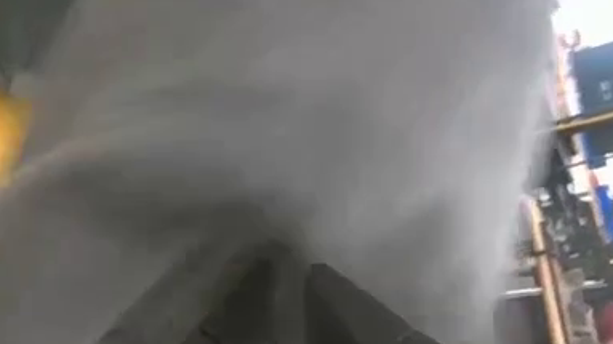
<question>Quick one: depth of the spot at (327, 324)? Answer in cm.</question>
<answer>The z-distance from the camera to the spot at (327, 324) is 8.6 cm.</answer>
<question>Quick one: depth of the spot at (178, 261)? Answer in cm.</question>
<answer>The z-distance from the camera to the spot at (178, 261) is 10.3 cm.</answer>
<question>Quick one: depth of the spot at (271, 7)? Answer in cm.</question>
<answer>The z-distance from the camera to the spot at (271, 7) is 11.8 cm.</answer>
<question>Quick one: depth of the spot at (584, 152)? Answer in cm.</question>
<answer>The z-distance from the camera to the spot at (584, 152) is 273.3 cm.</answer>
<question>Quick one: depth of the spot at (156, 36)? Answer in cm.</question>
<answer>The z-distance from the camera to the spot at (156, 36) is 11.8 cm.</answer>
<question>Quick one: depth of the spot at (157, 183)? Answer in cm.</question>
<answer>The z-distance from the camera to the spot at (157, 183) is 10.1 cm.</answer>
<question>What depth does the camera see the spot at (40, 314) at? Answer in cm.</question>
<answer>The z-distance from the camera to the spot at (40, 314) is 9.5 cm.</answer>
